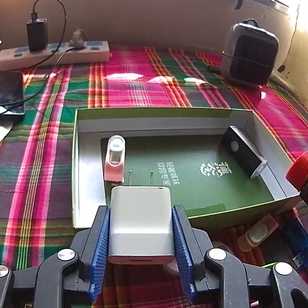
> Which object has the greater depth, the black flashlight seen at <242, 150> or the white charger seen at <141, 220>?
the black flashlight
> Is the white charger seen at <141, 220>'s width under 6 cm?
yep
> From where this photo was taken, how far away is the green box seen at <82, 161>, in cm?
23.2 cm
